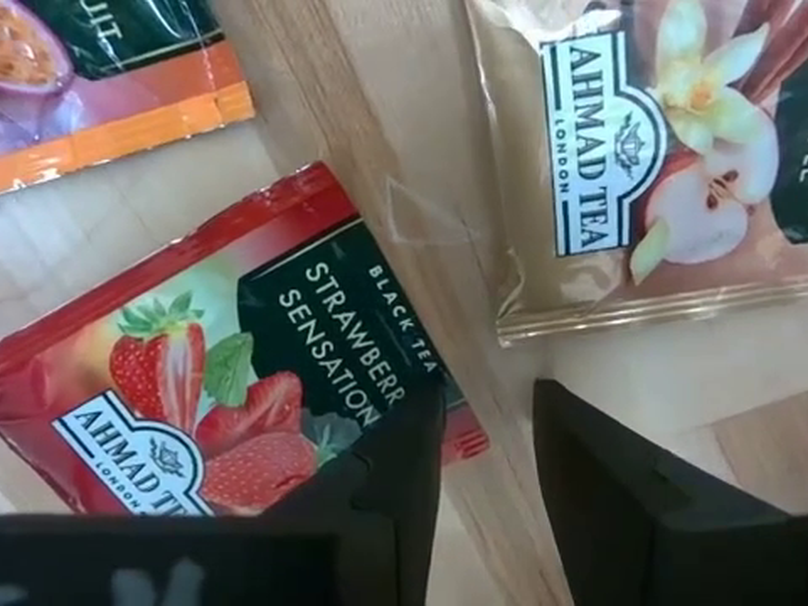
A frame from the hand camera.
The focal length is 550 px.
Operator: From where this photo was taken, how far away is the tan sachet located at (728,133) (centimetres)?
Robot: 8.6
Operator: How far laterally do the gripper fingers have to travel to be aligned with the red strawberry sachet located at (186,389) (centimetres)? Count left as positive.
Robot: 5.4
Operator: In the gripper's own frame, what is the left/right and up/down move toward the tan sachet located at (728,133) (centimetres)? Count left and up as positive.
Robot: [-3.6, 5.1]
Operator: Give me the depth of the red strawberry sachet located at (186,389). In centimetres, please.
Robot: 9.6
